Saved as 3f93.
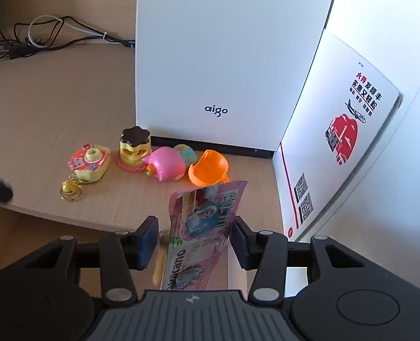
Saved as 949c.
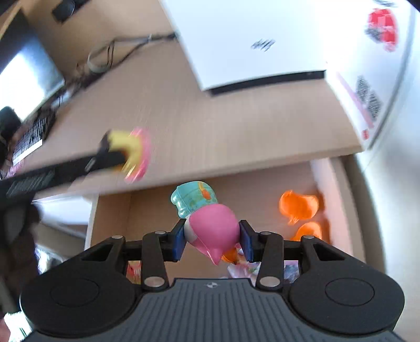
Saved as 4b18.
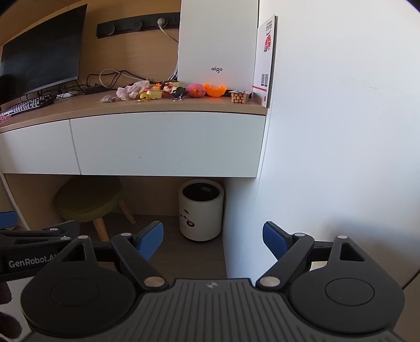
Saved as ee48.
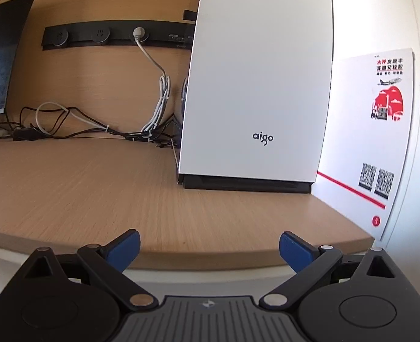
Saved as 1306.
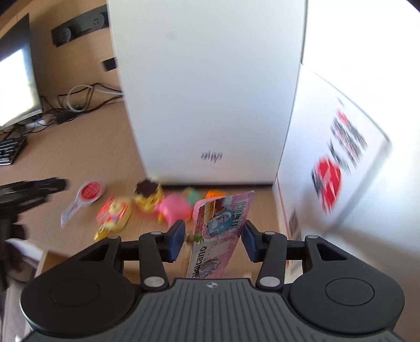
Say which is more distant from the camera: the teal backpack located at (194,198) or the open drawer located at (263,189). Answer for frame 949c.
the open drawer
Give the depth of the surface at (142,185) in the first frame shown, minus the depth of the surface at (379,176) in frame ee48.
14.1 centimetres
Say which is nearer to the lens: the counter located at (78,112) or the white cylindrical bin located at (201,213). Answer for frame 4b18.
the counter
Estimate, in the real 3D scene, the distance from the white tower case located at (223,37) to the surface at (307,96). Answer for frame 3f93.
12.9 centimetres
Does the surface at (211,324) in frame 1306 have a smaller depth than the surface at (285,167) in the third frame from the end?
yes
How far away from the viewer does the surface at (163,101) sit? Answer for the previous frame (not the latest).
61.2 centimetres
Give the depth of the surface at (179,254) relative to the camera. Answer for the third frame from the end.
100.4 centimetres
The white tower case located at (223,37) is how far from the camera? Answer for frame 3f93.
27.1 centimetres
